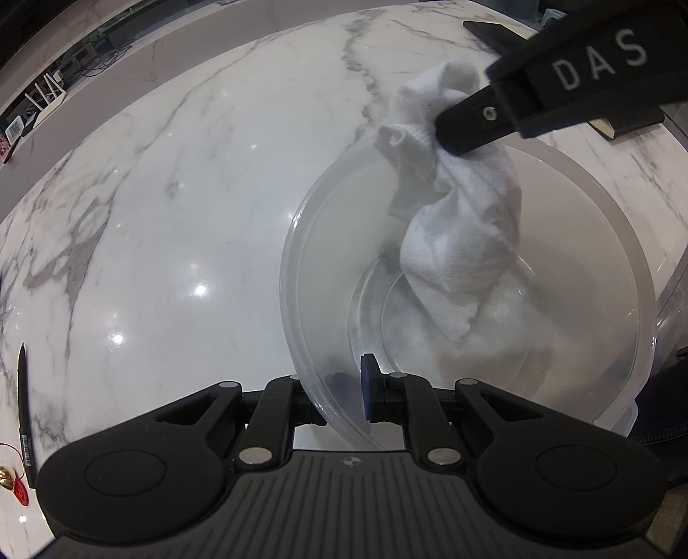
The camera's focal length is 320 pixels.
What's the z-distance of the spot at (553, 245) from the camera, in m? Roughly is fine.
0.16
Checking: how far is the spot at (242, 56) from my camera right now, in m? Roughly is fine.
0.33
How far are the spot at (138, 108) and the spot at (242, 56) from each other, in m? Roughly is fine.
0.16
What's the distance from my viewpoint to the spot at (219, 466), in m? Roughly is fine.
0.05
I'd like to know the distance between the spot at (322, 198) and the spot at (258, 140). [m] Roughly is fine.
0.16
Which is farther from the spot the photo was taken from, the spot at (605, 261) or the spot at (258, 140)?
spot at (258, 140)
Work out how much farther the spot at (138, 108) lies from the camera than the spot at (322, 198) does. [m] Roughly is fine.
0.18
How far from the spot at (553, 245) is the spot at (605, 261), in m? Roughly is fine.
0.04
